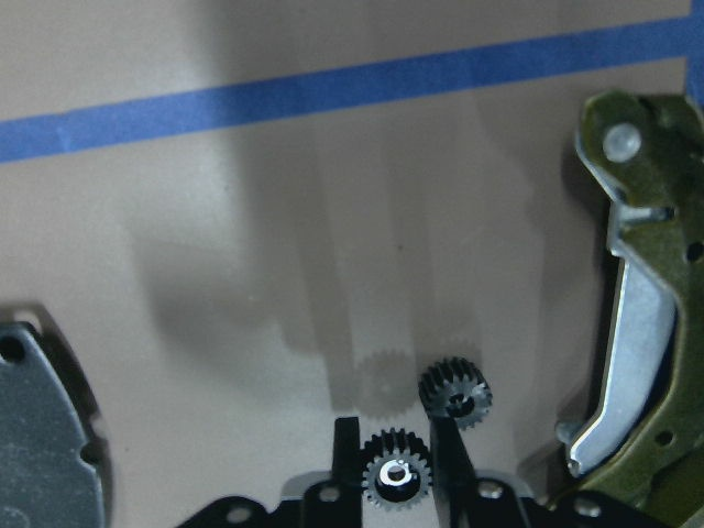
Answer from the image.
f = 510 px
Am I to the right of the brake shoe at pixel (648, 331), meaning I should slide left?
Nope
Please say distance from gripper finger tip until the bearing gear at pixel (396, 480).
11 mm
